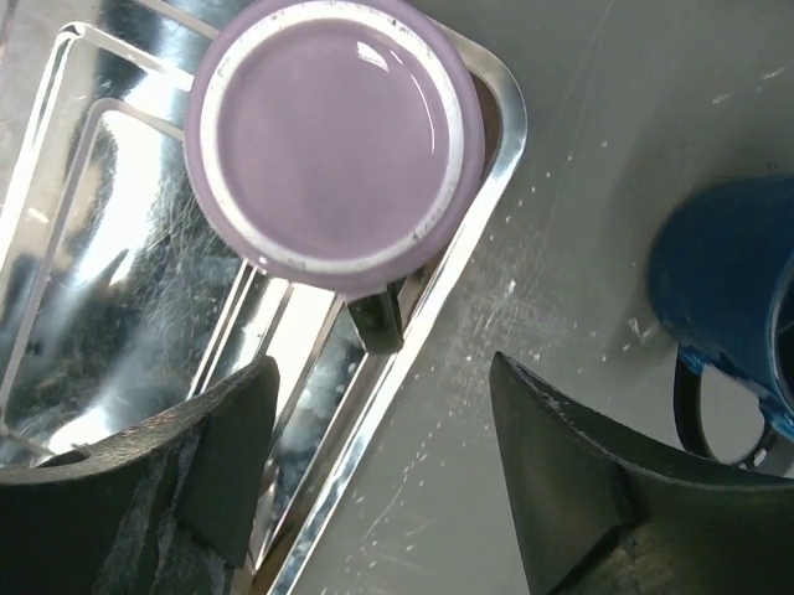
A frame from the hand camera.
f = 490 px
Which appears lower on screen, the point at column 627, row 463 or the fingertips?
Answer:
the point at column 627, row 463
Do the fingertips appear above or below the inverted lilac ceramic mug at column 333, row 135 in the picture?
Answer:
below
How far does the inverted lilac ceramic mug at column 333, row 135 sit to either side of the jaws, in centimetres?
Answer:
left by 1.3 cm
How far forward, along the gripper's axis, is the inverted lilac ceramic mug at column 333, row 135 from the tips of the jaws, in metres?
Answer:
0.038 m
